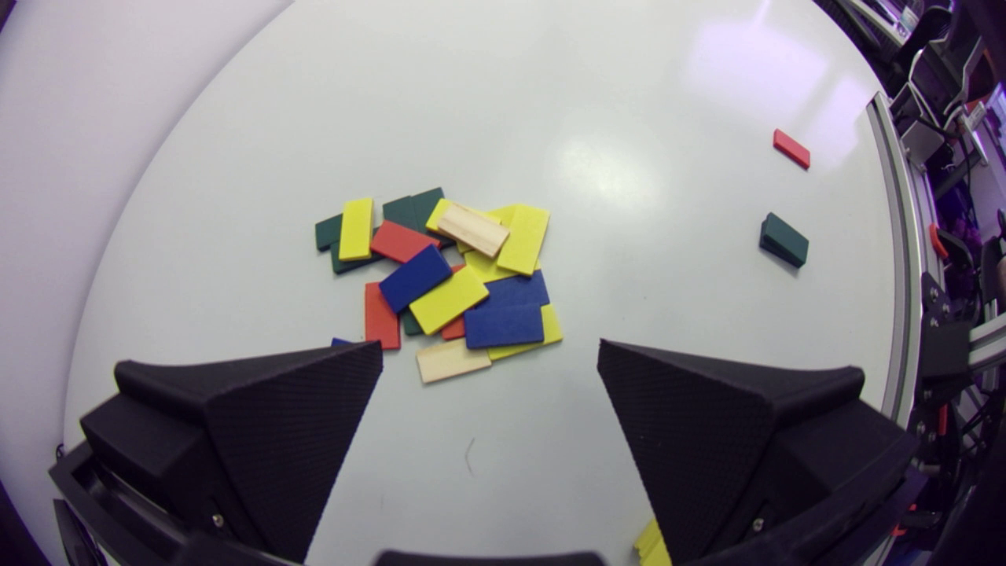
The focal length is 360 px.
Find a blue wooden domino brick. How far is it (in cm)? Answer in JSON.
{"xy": [420, 273], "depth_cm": 20.0}
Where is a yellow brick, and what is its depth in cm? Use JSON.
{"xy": [357, 209], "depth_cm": 22.6}
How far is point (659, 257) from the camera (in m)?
0.204
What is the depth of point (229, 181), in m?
0.275
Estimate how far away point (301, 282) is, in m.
0.226
